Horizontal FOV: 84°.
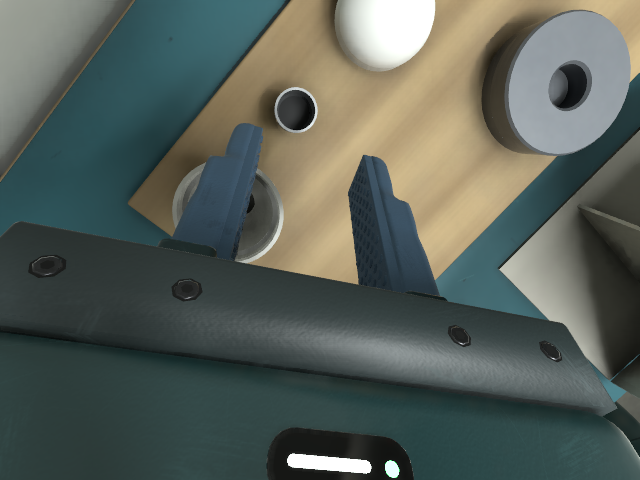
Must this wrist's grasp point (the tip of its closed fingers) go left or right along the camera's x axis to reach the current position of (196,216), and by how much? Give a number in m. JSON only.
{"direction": "left", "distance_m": 0.026}

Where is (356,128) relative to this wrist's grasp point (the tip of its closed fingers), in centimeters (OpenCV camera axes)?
(3.1, -4.7, 10.6)

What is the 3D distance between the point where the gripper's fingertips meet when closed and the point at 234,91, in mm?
123

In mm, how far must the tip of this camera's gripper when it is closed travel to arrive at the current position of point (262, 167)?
113

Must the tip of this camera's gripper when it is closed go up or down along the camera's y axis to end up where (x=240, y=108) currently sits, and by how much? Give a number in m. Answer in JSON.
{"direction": "up", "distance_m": 0.056}

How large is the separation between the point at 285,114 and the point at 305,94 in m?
0.02

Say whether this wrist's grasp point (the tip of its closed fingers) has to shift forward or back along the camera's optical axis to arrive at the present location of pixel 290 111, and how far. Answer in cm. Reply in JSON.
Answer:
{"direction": "forward", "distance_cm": 9.1}

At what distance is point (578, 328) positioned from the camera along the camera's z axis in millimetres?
342

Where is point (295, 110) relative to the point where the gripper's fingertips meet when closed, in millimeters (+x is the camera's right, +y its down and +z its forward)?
(-12, -55, 92)

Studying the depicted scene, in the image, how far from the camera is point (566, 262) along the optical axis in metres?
0.32

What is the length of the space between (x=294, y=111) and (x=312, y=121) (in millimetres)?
25

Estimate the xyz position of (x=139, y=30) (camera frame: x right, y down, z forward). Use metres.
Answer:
(-0.117, -0.136, 0.232)

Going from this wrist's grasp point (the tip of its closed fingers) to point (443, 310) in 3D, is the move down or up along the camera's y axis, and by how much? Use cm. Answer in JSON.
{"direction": "down", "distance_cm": 4.7}

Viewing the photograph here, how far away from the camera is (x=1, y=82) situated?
19.4cm

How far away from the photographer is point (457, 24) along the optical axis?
245 mm

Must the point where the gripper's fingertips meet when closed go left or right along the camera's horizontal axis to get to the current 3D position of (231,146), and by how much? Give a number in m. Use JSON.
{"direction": "left", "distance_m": 0.025}

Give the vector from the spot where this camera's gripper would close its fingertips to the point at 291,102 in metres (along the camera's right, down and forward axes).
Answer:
(-0.014, -0.059, 0.090)

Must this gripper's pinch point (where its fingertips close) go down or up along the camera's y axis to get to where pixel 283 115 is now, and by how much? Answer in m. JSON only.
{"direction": "up", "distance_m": 0.051}

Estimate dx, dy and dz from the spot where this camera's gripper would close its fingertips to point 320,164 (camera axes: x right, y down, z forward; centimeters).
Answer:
(0.5, -2.2, 11.0)

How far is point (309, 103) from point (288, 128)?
30mm
